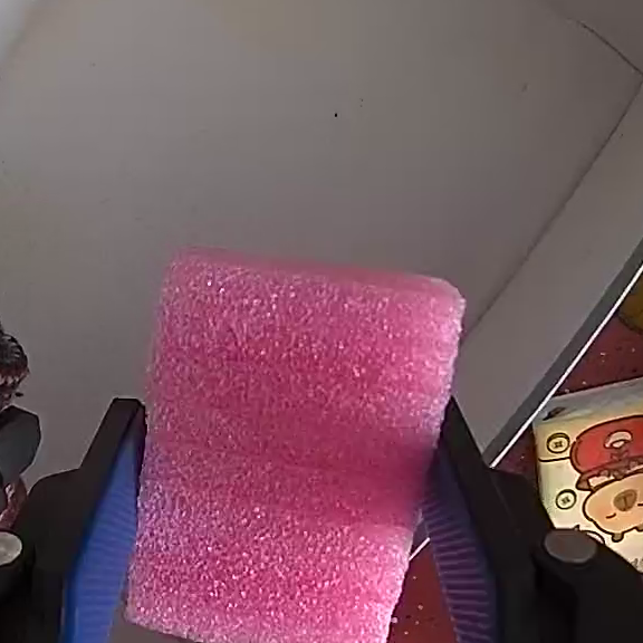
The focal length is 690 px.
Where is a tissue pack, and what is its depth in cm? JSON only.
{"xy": [614, 474], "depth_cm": 19.6}
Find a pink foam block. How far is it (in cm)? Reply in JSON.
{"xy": [290, 453], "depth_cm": 10.6}
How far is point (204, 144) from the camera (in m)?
0.237
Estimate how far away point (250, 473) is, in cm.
10.7
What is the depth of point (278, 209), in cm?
23.3
